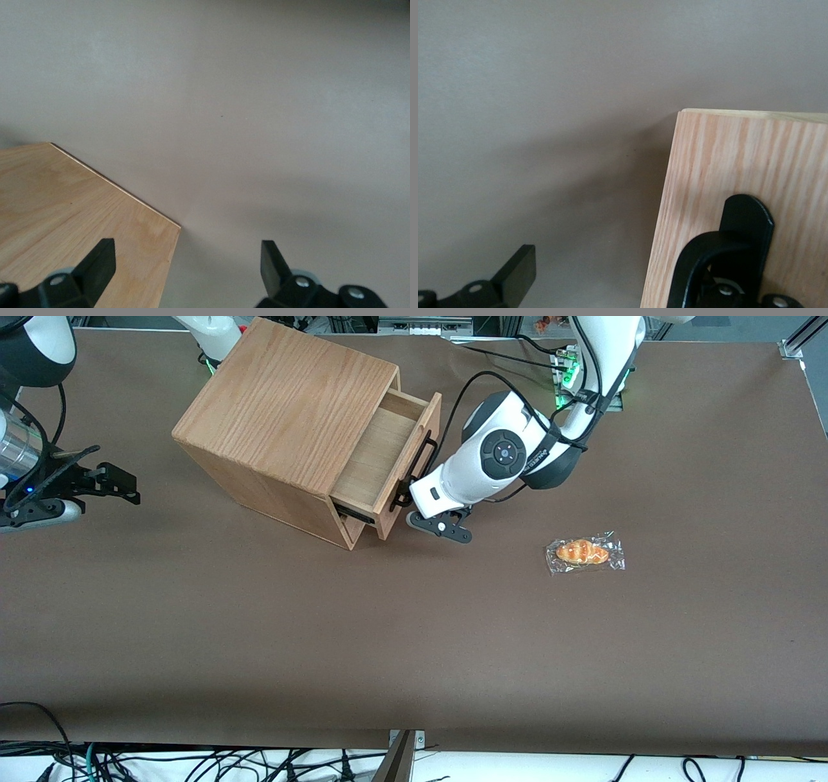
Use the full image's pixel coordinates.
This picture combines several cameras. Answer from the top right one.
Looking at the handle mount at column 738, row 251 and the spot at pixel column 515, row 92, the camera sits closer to the handle mount at column 738, row 251.
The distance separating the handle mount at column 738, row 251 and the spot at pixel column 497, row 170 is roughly 27.8 cm.
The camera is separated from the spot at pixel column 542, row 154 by 31.7 cm.
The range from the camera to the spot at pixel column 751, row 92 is 41.8 cm.
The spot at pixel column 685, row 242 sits 17.4 cm from the camera.
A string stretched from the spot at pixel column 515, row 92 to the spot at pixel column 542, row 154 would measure 8.2 cm.
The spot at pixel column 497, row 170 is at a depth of 30.1 cm.
